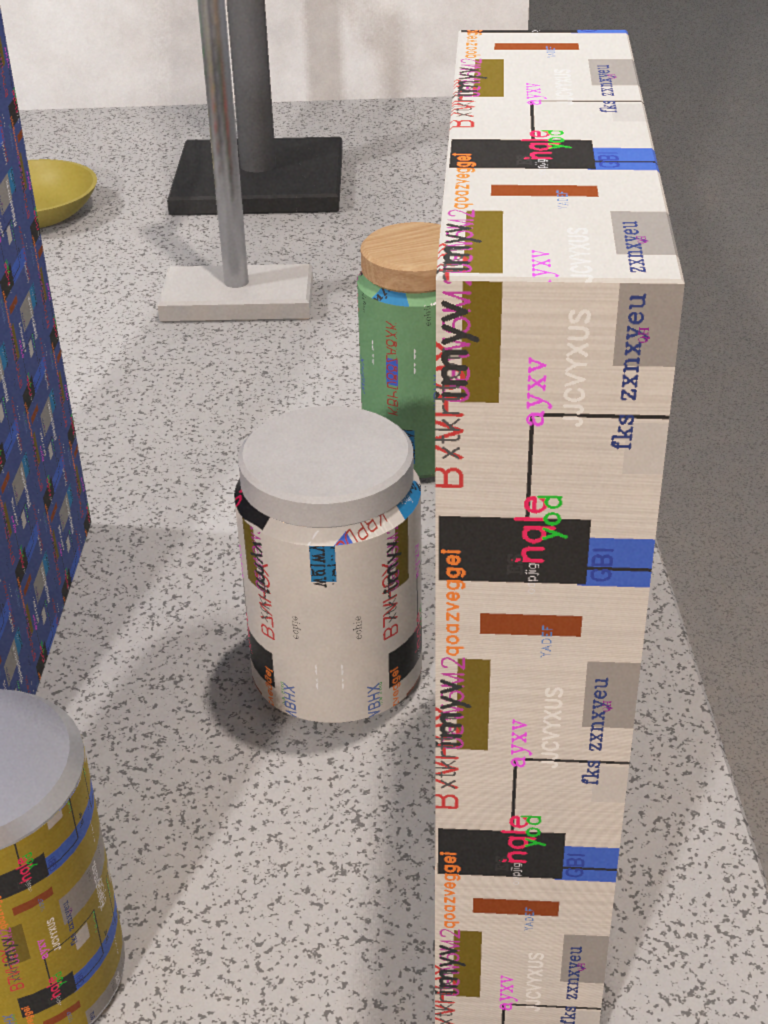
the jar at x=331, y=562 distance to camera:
22 in
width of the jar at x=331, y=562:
3 in
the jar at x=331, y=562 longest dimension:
5 in
